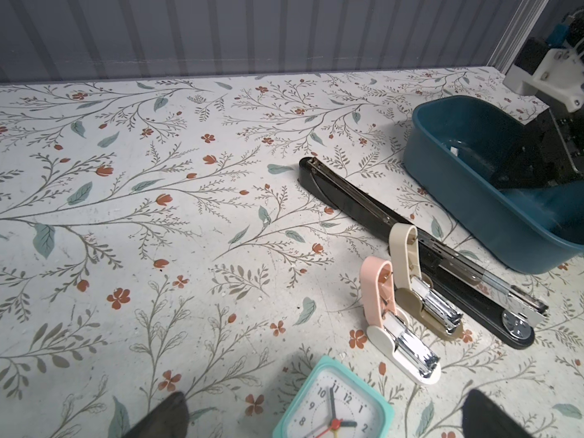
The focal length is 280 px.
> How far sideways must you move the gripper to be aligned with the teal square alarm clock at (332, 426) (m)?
Right: 0.007 metres
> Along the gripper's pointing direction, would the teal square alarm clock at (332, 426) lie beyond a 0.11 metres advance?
Nope
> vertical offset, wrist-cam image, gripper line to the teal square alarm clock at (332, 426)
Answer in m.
Down: 0.086 metres
